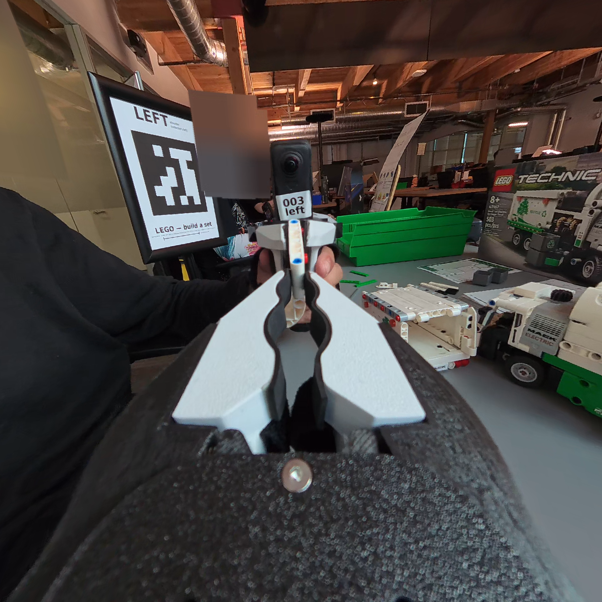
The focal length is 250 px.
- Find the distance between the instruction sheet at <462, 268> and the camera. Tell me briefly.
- About 52.4 cm.
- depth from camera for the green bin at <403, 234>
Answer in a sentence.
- The depth is 57.9 cm.
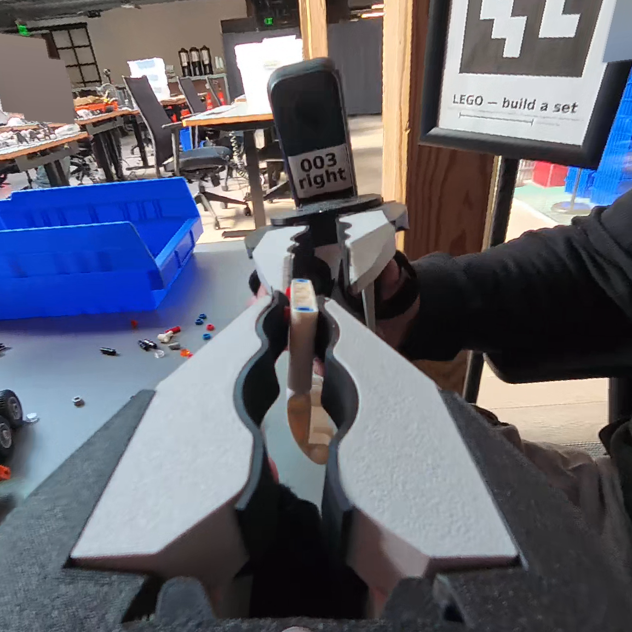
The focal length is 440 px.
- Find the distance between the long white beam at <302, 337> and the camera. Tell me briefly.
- About 12.7 cm.
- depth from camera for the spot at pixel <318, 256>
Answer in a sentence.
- The depth is 27.6 cm.
